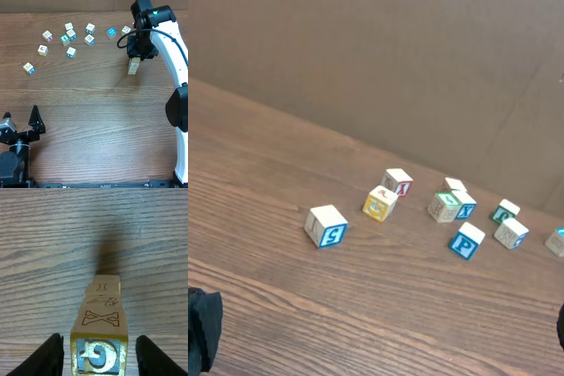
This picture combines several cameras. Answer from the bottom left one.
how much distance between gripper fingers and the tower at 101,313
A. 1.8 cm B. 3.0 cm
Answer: A
